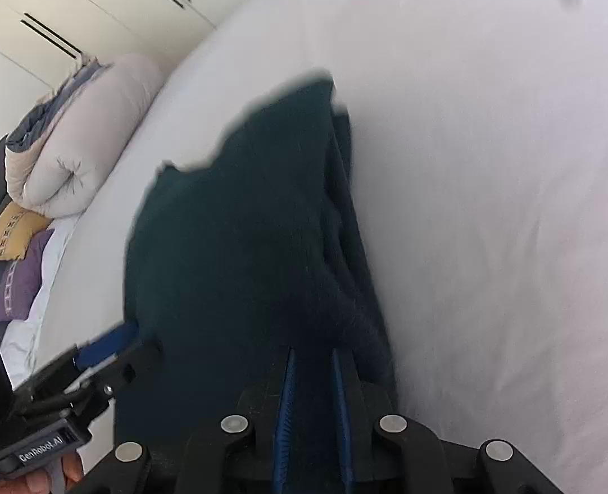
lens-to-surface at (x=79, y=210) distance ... 40.9 inches.
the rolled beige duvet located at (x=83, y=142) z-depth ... 36.3 inches.
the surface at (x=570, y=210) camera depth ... 3.8 inches.
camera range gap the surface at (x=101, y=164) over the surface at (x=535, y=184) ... 34.4 inches.
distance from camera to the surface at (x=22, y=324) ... 35.9 inches.
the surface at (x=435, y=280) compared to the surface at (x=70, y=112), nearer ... The surface at (x=435, y=280).
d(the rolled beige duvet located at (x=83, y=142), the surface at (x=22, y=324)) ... 26.7 inches.
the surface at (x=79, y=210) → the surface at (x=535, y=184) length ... 50.8 inches.
